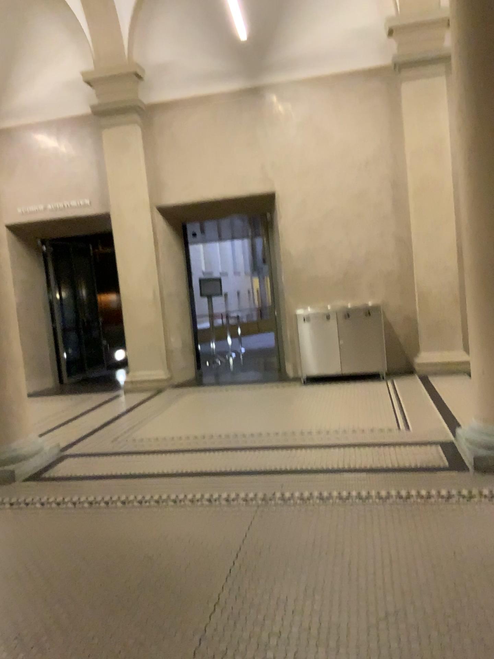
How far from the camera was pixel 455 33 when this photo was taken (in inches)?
154

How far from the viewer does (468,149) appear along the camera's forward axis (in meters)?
3.84

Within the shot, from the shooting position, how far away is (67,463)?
4.73 metres

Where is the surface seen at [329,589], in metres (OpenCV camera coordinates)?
(0.39, 1.24, 2.55)

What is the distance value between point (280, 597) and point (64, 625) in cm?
98

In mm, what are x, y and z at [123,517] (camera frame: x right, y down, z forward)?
(-803, 1280, 3611)

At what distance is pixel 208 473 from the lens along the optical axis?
4316mm

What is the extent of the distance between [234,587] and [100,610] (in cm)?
63

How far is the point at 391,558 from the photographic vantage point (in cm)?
277

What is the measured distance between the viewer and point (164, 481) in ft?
13.8

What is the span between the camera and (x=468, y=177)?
12.7ft

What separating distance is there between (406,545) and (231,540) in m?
0.96

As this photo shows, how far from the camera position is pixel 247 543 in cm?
309

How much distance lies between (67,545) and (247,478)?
1.38 m

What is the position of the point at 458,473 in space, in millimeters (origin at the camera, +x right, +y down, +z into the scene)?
(1478, 1055, 3836)

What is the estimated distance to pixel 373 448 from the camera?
4543 mm
